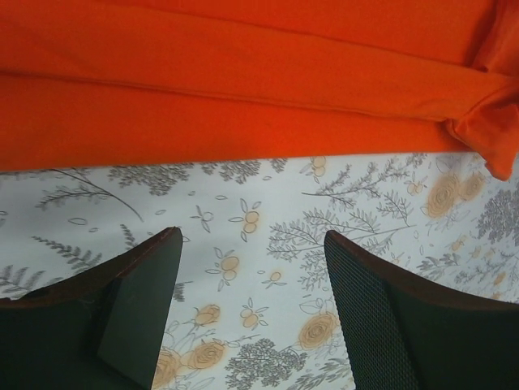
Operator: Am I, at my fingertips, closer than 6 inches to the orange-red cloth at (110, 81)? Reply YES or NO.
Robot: YES
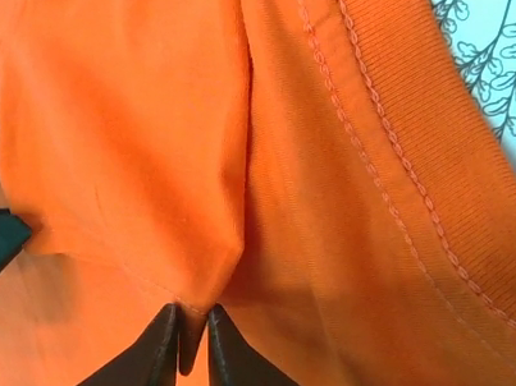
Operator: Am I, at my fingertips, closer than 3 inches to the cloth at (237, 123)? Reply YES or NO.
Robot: YES
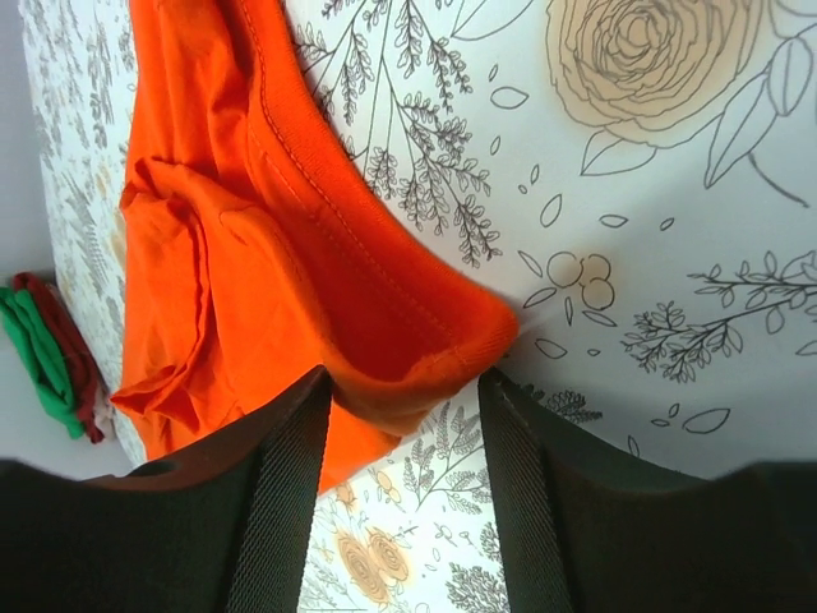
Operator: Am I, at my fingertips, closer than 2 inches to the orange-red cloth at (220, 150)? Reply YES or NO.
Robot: NO
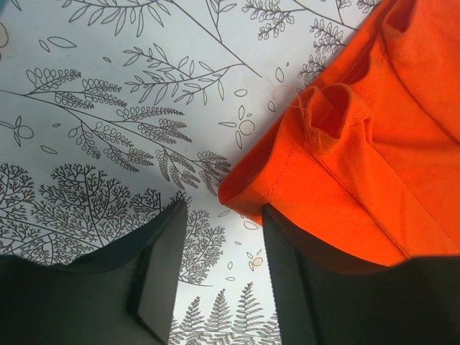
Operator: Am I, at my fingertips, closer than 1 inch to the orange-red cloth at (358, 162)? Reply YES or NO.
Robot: NO
